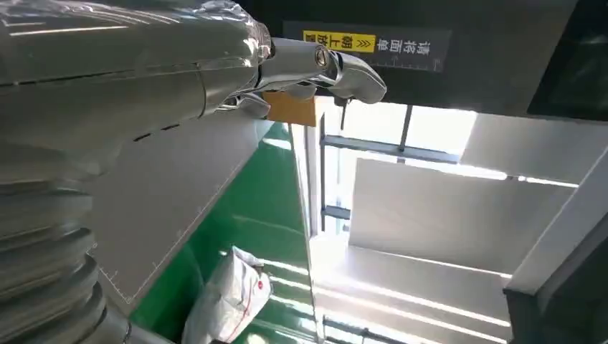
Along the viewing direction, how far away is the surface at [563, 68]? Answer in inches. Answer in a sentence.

In camera coordinates, the surface at [563, 68] has a depth of 13.2in.

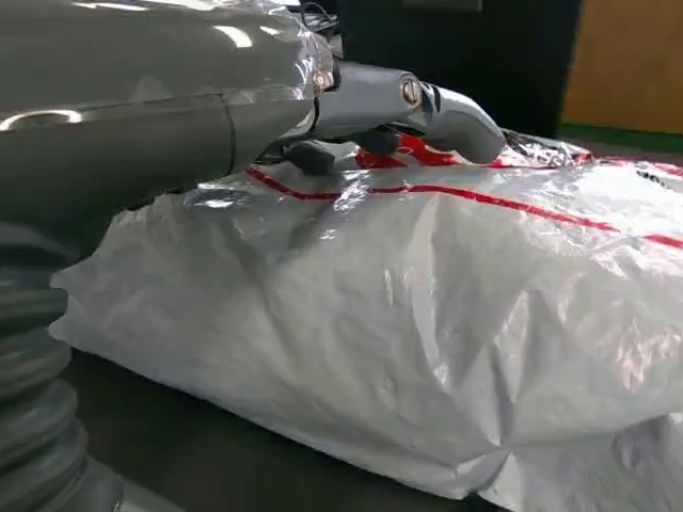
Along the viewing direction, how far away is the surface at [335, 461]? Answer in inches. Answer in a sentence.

In camera coordinates, the surface at [335, 461] has a depth of 6.0in.

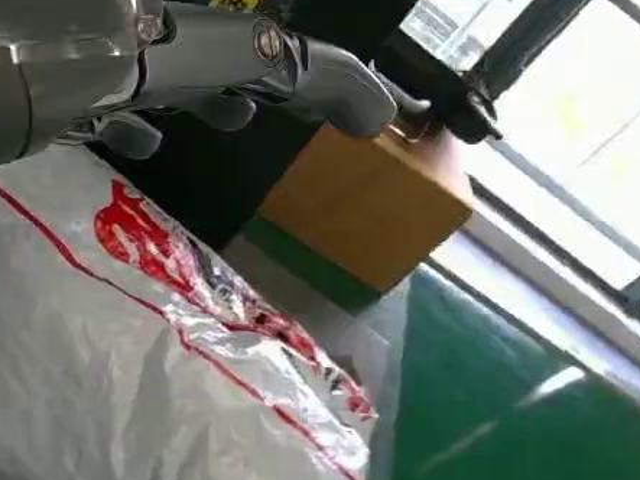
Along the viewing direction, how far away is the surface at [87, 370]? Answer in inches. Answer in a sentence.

In camera coordinates, the surface at [87, 370] has a depth of 7.9in.

